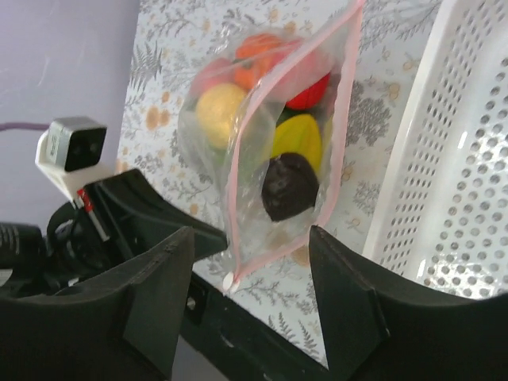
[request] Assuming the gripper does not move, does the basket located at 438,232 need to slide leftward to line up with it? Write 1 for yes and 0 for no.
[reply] 1
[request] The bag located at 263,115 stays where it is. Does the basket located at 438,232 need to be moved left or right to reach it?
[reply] Left
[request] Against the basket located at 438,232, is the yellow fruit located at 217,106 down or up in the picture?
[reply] Up
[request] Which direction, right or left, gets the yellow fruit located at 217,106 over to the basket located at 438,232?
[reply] Right
